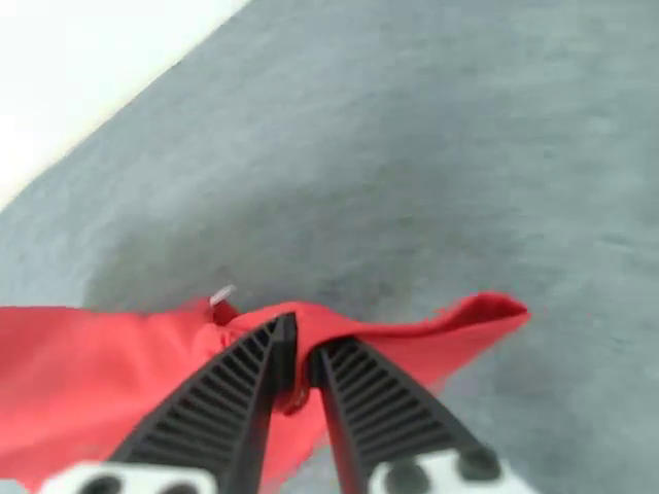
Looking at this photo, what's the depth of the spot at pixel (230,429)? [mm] 88
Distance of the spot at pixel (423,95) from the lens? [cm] 30.4
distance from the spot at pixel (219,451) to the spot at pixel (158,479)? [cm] 1.3
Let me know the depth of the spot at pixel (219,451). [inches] 3.3
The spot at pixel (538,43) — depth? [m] 0.290
